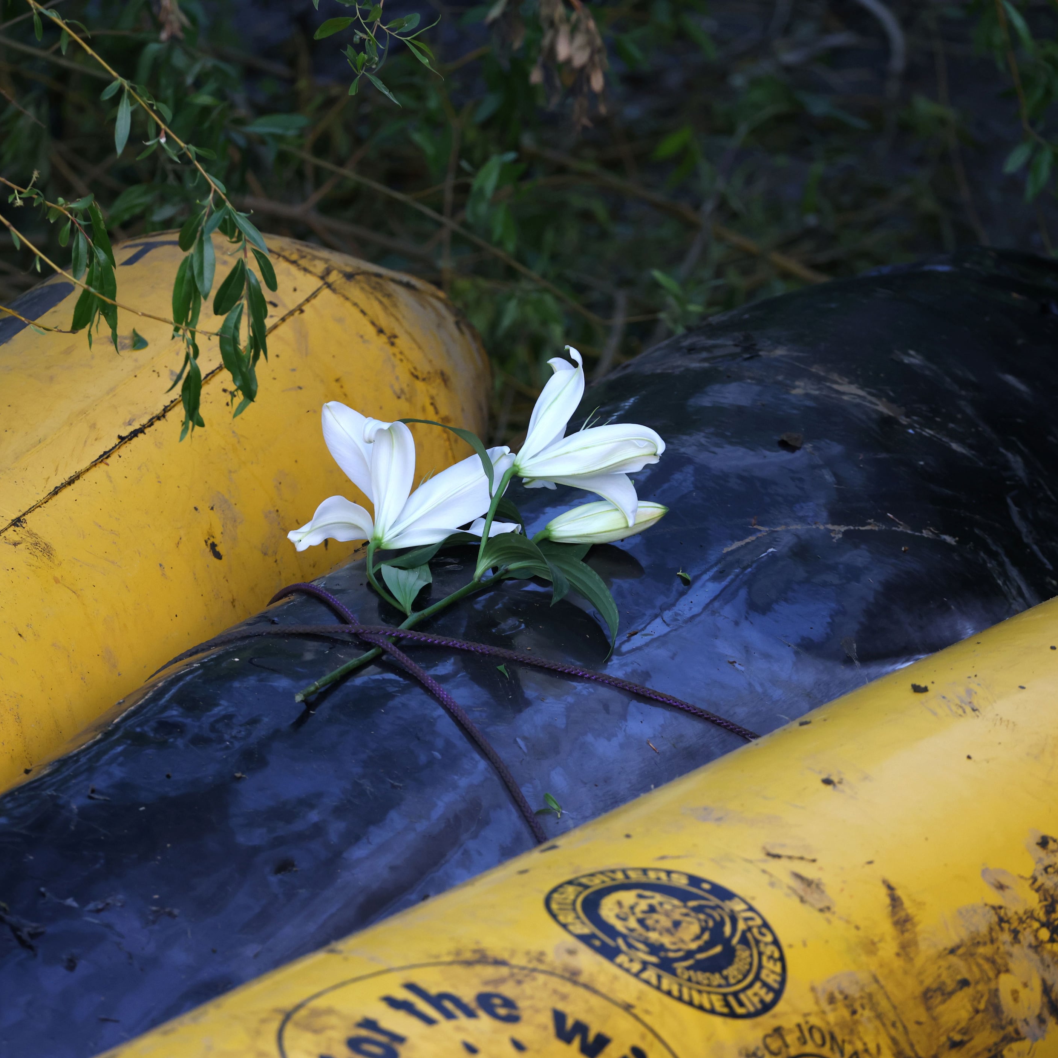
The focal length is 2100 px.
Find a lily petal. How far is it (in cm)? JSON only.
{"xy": [595, 453], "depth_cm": 179.7}
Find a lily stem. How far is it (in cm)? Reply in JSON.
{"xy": [376, 651], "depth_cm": 176.3}
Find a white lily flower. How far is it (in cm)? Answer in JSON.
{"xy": [391, 487], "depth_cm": 180.9}
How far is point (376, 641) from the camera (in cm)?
176.0
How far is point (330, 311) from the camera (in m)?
2.24
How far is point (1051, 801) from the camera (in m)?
1.55
